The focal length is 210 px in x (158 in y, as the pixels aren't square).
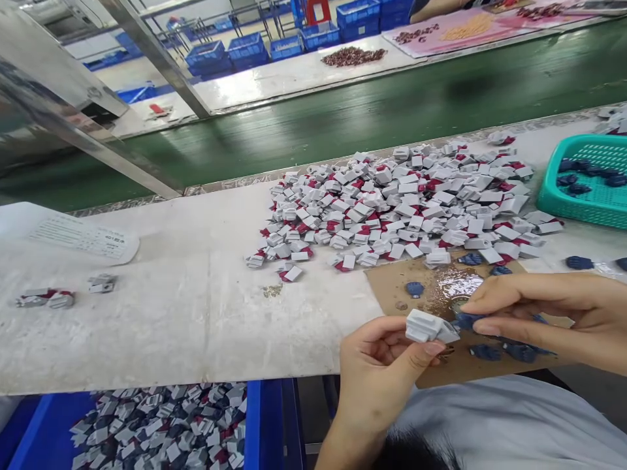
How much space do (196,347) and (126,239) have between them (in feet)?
0.937

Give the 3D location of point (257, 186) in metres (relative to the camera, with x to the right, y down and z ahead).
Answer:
(-0.112, -0.130, 0.424)

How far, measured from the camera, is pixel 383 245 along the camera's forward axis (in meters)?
0.258

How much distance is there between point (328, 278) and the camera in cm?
28.2

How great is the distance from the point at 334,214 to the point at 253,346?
249 millimetres

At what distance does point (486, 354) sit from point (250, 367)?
0.251 metres

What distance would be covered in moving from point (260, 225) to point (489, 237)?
1.078 feet

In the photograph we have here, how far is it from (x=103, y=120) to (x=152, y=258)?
94.7 centimetres

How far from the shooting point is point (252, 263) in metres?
0.299

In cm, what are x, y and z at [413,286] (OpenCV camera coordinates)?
(11.9, 8.2, 23.8)

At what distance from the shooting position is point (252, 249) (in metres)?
0.338

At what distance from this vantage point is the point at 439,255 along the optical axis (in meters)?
0.229

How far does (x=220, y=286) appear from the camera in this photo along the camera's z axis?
0.311 metres

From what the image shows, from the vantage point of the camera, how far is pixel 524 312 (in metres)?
0.140

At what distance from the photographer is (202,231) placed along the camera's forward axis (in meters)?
0.385

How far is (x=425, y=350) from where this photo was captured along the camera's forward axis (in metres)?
0.142

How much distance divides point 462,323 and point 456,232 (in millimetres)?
147

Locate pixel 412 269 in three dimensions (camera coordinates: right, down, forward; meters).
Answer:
(0.128, 0.059, 0.259)
